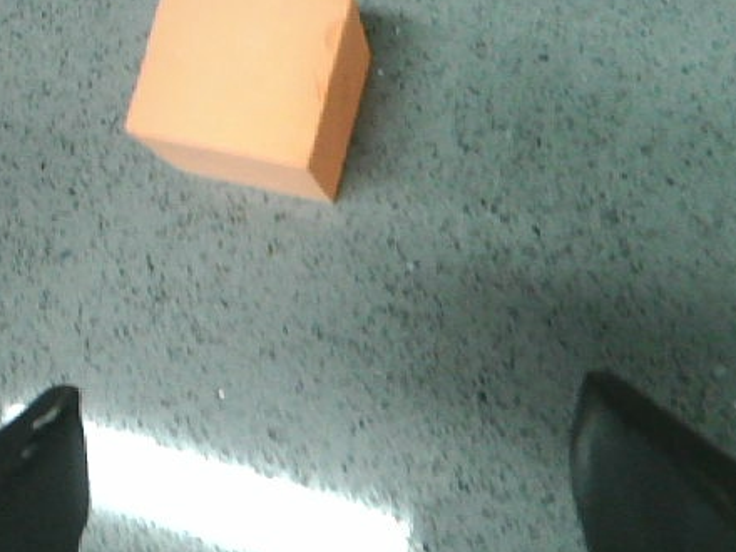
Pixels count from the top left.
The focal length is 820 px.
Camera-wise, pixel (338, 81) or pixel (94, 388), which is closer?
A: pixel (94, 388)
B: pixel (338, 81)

B: pixel (338, 81)

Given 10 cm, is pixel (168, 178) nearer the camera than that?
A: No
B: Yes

A: No

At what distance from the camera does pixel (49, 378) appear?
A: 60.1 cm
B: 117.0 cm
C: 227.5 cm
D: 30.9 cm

D: 30.9 cm

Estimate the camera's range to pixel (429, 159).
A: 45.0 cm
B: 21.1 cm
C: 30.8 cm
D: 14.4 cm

C: 30.8 cm

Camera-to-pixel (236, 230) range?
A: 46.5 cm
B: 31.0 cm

B: 31.0 cm

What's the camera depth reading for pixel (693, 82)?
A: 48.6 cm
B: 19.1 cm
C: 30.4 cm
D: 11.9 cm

C: 30.4 cm

